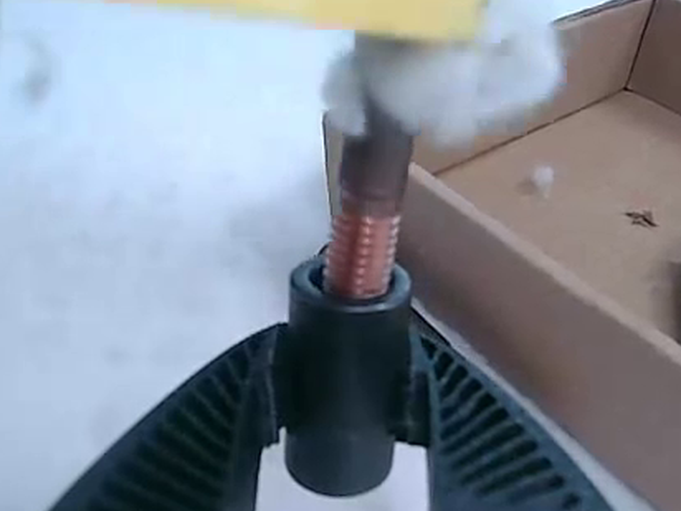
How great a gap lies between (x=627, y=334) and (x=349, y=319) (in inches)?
2.81

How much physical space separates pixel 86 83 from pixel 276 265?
6.84 inches

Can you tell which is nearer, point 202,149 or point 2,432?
point 2,432

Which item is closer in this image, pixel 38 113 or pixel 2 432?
pixel 2 432

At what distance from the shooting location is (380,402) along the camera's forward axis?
117mm

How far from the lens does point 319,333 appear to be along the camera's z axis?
4.41 inches

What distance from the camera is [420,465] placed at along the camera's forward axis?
0.178 m

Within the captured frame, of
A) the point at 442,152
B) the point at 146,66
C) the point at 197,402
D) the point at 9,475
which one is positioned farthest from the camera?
the point at 146,66

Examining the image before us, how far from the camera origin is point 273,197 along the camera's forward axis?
277 millimetres

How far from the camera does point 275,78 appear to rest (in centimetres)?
35.3

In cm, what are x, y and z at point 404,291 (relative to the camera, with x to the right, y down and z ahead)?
(1.0, 0.6, 11.5)

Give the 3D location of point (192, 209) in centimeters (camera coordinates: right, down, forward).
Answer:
(-5.4, -1.7, 27.5)

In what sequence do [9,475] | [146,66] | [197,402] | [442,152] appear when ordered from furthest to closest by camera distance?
[146,66], [442,152], [9,475], [197,402]

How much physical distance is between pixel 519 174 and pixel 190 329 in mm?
129

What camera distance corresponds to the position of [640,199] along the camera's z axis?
25.5 centimetres

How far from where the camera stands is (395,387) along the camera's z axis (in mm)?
117

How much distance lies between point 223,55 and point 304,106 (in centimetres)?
7.1

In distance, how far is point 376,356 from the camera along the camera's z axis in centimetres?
11.3

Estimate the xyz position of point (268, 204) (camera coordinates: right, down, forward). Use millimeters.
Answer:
(-26, -19, 274)

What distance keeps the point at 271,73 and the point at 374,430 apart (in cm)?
26.7

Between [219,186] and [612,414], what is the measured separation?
6.77 inches

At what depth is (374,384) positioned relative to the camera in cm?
11.5
